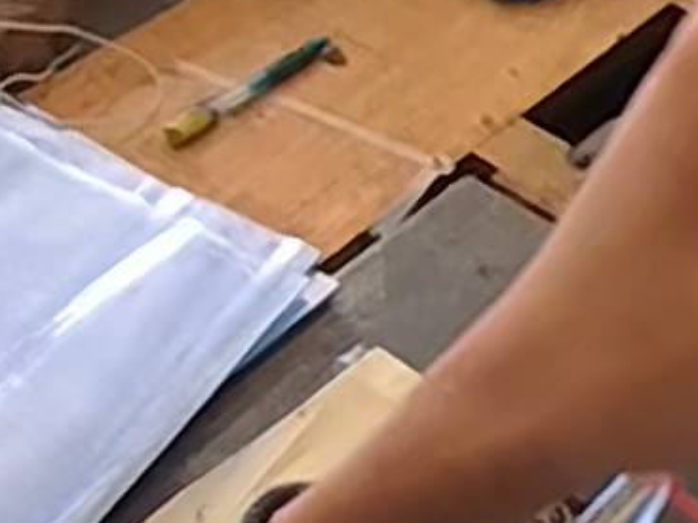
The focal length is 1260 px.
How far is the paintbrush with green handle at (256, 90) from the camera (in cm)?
73.7
